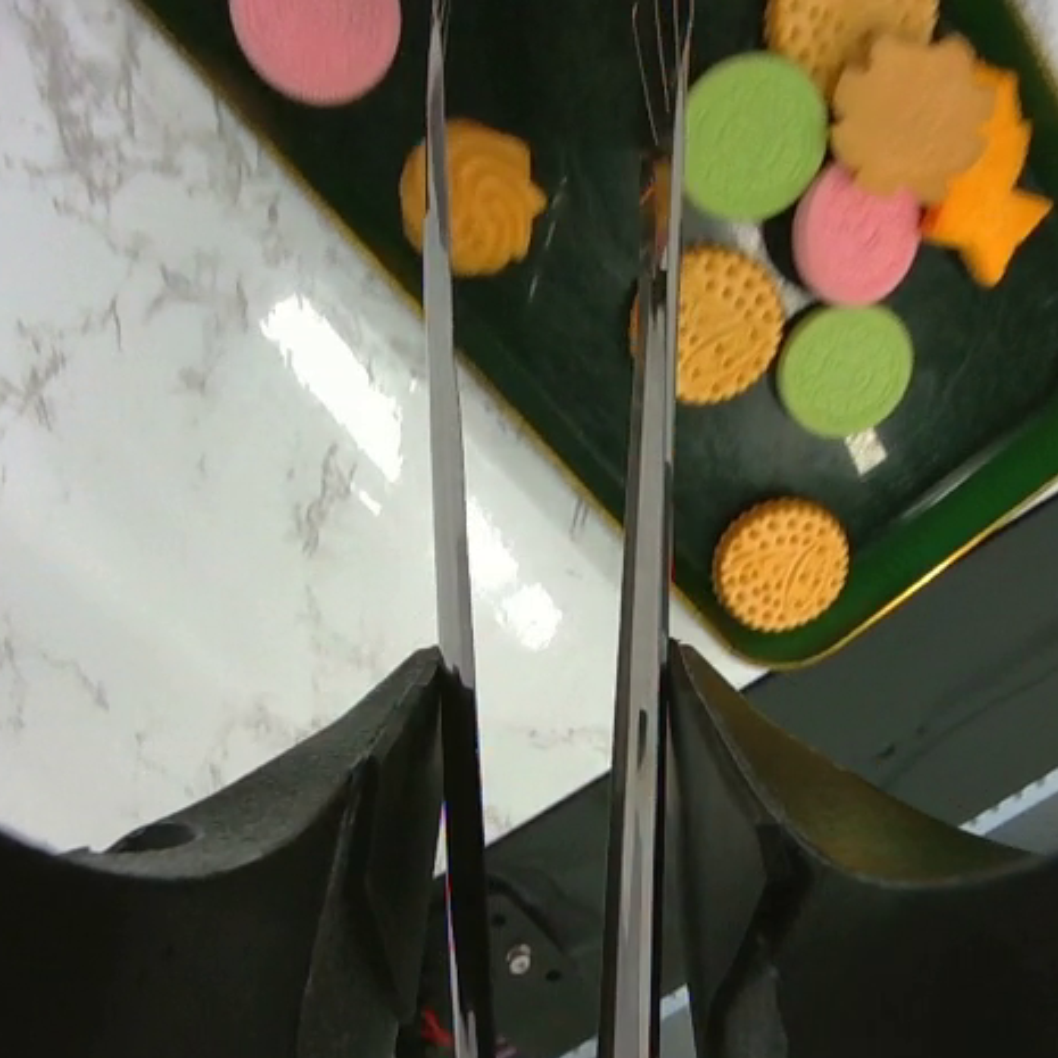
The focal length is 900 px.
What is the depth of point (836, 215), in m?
0.258
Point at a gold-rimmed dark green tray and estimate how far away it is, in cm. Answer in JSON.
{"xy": [1040, 365], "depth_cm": 30.6}
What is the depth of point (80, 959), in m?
0.041
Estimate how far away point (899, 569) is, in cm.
31.6
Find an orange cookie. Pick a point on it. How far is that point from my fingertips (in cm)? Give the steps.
Where the fingertips would meet: at (551, 661), depth ~ 14.9 cm
Orange cookie: at (783, 558), depth ~ 31.0 cm
Ahead = object depth - fingertip depth = 31.0 - 14.9 = 16.1 cm
Right of the fingertips ~ 7.9 cm
Down from the fingertips ~ -1.5 cm
Straight-line distance = sqrt(ahead**2 + right**2 + down**2) = sqrt(16.1**2 + 7.9**2 + (-1.5)**2) = 18.0 cm
